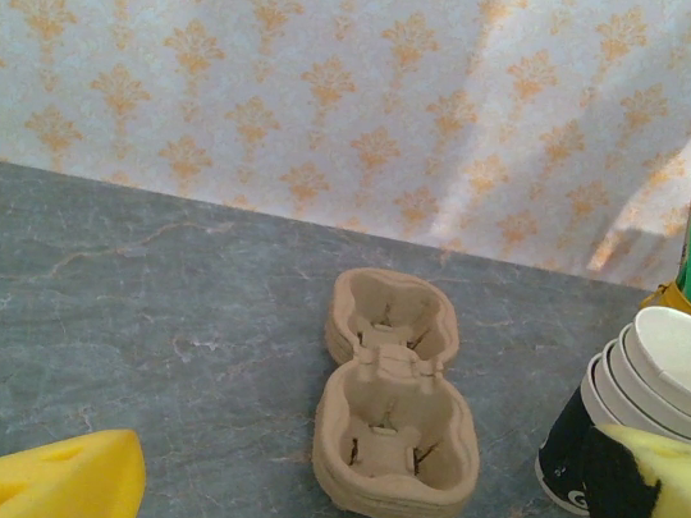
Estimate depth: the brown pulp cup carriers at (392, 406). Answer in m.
0.366
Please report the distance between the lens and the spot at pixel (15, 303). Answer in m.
0.412
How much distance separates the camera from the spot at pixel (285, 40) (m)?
0.518
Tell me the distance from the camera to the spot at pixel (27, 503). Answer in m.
0.066
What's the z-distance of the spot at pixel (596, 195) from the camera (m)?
0.640
